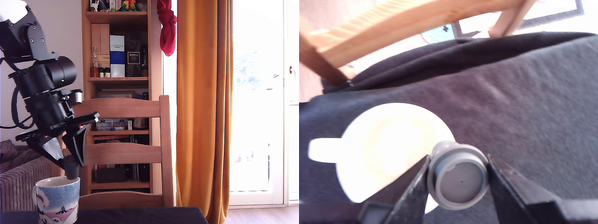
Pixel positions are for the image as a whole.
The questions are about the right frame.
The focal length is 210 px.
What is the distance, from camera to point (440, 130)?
0.769 feet

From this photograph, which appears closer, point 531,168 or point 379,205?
point 379,205

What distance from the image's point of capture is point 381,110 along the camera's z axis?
219 millimetres

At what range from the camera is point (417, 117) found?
0.750 feet

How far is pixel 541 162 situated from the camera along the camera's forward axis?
268 millimetres

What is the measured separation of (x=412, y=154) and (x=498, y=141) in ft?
0.336

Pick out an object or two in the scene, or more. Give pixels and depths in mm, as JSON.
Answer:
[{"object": "dark grey cloth", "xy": [523, 93], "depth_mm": 263}, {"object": "small grey round coffee capsule", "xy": [458, 175], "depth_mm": 109}]

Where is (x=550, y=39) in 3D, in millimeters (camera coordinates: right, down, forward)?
(141, -102, 299)

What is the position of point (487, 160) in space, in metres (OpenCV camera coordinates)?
(0.021, 0.028, 0.120)

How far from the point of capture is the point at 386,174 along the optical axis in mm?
223

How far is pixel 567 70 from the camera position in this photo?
277 mm

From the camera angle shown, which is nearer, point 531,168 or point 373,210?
point 373,210

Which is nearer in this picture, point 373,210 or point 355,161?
point 373,210

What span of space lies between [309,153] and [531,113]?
0.824 feet

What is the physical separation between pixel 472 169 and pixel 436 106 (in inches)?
5.42

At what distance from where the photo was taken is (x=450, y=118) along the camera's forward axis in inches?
9.53

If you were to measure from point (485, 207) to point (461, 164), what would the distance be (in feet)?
0.563

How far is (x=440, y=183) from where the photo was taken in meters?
0.107
